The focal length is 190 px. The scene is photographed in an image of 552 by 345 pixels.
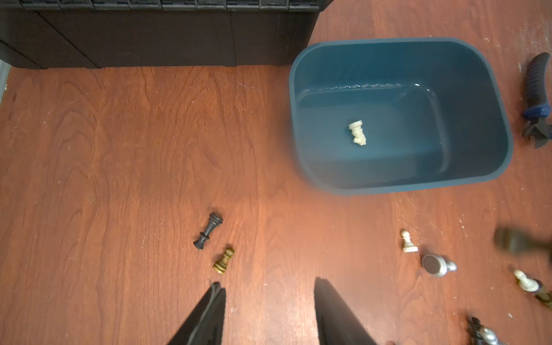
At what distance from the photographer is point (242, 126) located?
0.267m

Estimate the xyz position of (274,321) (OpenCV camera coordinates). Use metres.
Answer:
(0.002, 0.164, 0.231)

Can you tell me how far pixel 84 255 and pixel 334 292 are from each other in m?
0.294

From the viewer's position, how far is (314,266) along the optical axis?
245 mm

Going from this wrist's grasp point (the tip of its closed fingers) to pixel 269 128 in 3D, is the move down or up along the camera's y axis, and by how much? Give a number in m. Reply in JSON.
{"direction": "up", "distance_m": 0.111}

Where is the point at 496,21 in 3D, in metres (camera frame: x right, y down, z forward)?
(0.375, -0.241, 0.323)

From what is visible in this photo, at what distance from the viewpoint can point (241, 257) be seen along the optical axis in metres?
0.240

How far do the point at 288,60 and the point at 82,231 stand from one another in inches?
13.23

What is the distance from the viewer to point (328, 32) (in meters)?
0.302

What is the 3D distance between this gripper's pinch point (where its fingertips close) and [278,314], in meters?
0.174

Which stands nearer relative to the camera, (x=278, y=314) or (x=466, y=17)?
(x=278, y=314)

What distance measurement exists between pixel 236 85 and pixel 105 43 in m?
0.153

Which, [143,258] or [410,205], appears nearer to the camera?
[143,258]

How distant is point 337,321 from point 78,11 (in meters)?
0.299

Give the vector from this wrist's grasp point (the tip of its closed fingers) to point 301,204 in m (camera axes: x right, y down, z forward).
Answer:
(0.038, -0.013, 0.161)

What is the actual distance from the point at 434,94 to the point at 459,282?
0.248m

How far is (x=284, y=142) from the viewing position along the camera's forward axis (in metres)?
0.267

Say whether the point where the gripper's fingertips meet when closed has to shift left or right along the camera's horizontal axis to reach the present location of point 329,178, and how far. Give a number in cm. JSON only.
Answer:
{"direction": "right", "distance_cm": 7.6}

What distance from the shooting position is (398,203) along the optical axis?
0.874 feet

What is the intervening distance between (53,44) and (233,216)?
0.905 ft

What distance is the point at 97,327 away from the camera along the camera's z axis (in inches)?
8.57

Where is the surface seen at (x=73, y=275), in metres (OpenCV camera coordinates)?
(-0.234, 0.111, 0.225)

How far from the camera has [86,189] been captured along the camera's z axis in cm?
24.1

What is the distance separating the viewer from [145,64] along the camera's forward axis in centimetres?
26.3
